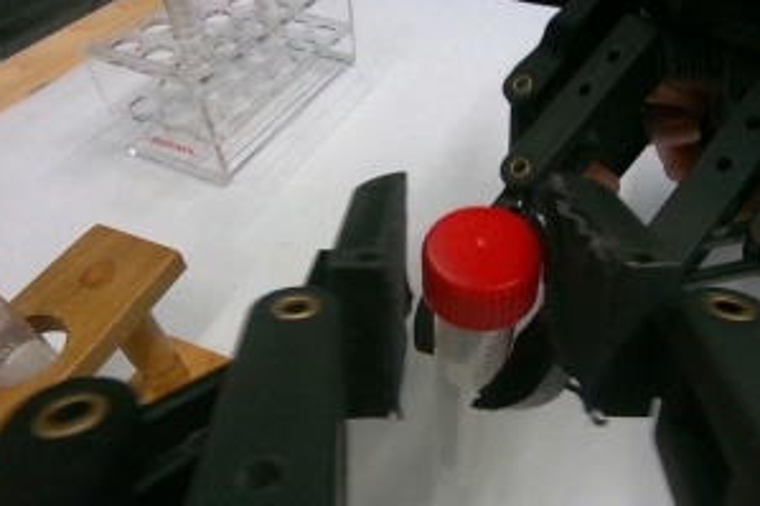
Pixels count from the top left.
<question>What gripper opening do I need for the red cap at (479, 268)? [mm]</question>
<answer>20 millimeters</answer>
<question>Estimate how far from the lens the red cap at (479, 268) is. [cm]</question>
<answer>9.5 centimeters</answer>
